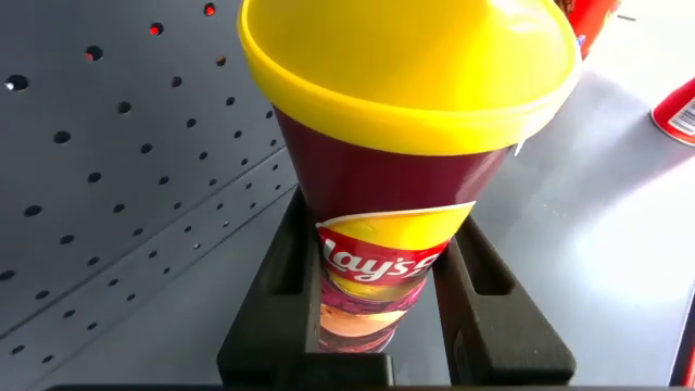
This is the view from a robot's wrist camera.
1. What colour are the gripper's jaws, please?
Black or dark grey
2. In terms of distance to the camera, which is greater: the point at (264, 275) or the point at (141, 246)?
point at (141, 246)
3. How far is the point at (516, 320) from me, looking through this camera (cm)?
7.0
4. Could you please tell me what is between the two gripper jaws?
A Lay's chip canister is between the two gripper jaws.
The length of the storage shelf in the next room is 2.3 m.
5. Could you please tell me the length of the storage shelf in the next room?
2.3 m
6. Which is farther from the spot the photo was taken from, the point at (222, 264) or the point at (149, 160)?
point at (222, 264)
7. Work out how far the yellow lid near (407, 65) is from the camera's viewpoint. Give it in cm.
5.2
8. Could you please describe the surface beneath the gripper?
It is a smooth, shiny grey surface that looks like metal.
